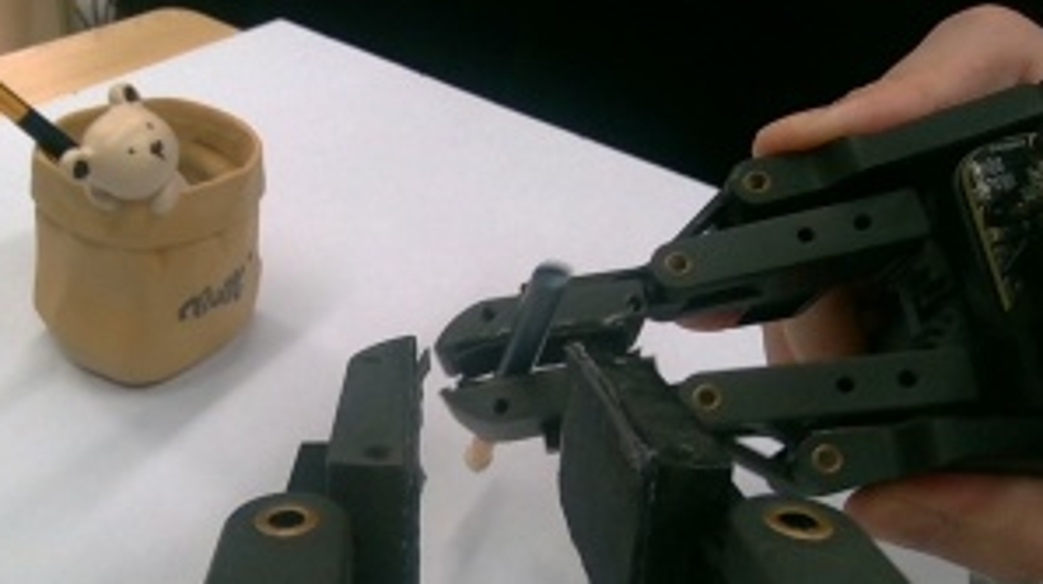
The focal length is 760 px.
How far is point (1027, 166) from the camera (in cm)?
12.7
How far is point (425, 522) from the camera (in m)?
0.26
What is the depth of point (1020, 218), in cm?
12.5
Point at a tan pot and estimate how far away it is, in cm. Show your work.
Pixel: (145, 278)
Opposite edges: (40, 241), (257, 241)
Apparent size = 257 - 40 = 217 px
Physical size ≈ 7.3 cm
Distance from the camera = focal length × physical size / apparent size = 760 × 7.3 / 217 = 25.6 cm
